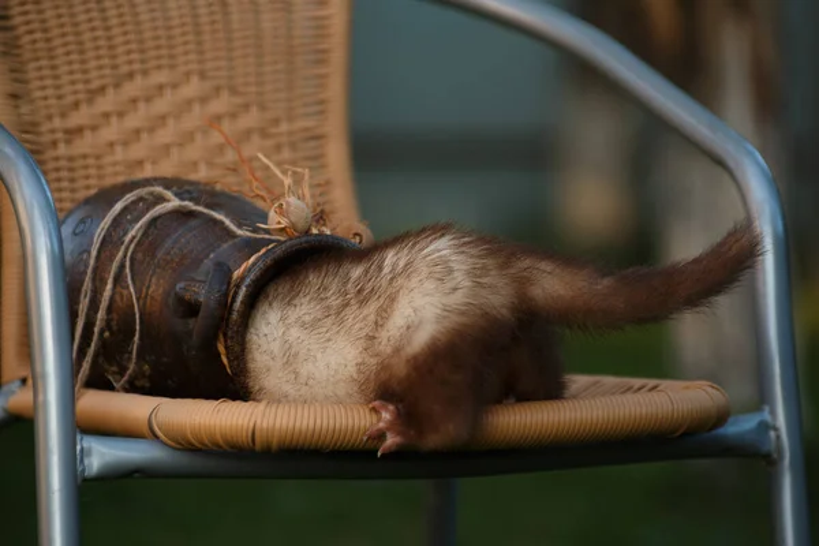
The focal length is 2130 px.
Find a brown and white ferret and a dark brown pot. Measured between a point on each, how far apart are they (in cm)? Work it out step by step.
Brown and white ferret: pixel (455, 325), depth ≈ 120.7 cm
Dark brown pot: pixel (176, 288), depth ≈ 132.7 cm
Gap across the image ≈ 17.2 cm
Depth gap = 132.7 - 120.7 = 12.0 cm
Straight-line distance = √(gap across the image² + depth gap²) = √(17.2² + 12.0²) = 21.0 cm
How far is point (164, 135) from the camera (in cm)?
171.8
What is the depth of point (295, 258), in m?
1.313
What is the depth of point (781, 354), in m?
1.388
